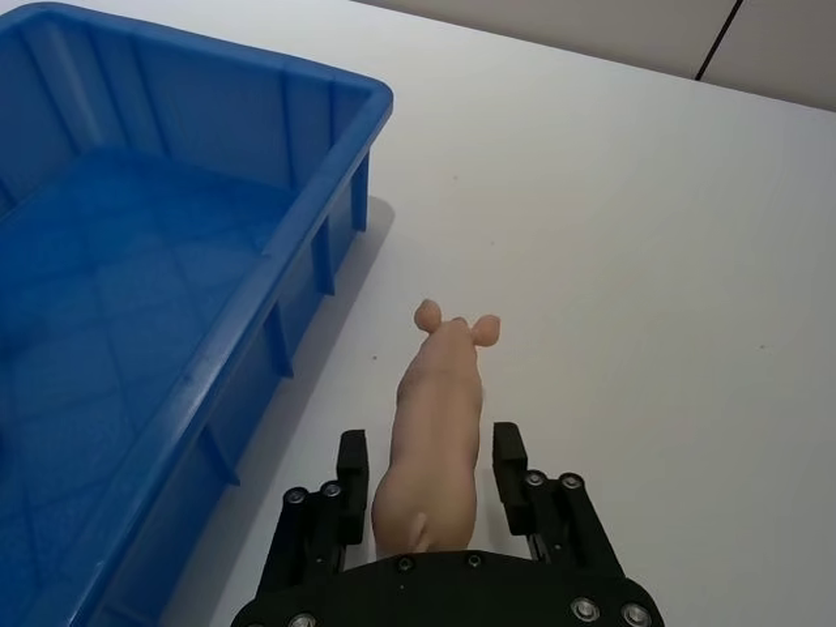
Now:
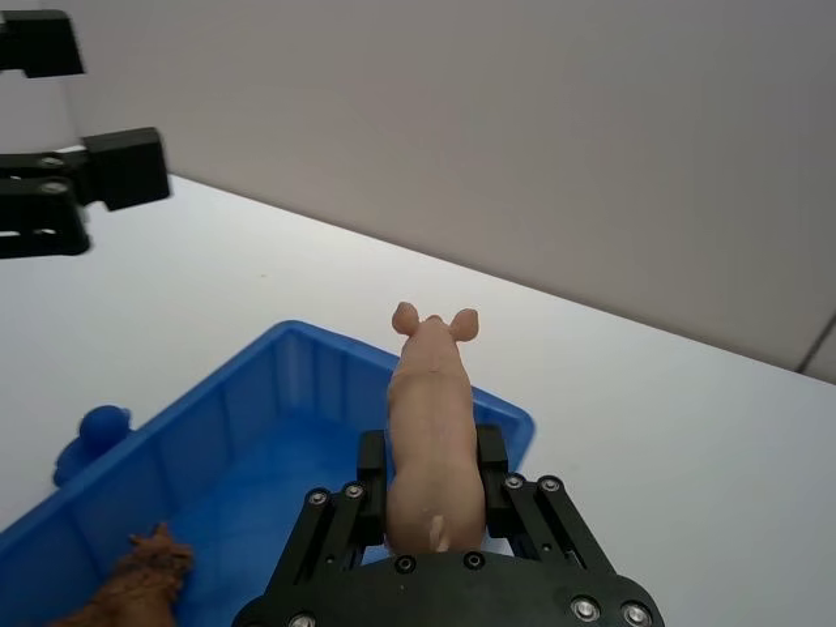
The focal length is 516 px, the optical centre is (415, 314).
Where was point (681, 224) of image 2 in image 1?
out of view
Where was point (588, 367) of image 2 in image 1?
[470, 86]
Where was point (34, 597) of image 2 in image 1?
out of view
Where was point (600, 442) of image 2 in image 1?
[484, 153]
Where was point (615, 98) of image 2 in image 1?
out of view
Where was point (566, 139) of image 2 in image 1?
out of view
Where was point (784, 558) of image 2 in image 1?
[672, 236]
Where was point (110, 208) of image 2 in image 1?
out of view
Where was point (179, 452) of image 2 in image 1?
out of view
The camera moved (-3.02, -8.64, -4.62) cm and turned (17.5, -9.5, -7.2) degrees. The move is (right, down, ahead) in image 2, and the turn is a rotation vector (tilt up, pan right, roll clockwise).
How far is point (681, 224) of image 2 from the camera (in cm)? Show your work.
Match in image 1: out of view, so can't triangulate
Depth by eye ~ 46.0 cm
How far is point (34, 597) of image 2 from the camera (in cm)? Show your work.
Match in image 1: out of view, so can't triangulate
Depth by eye ~ 22.3 cm
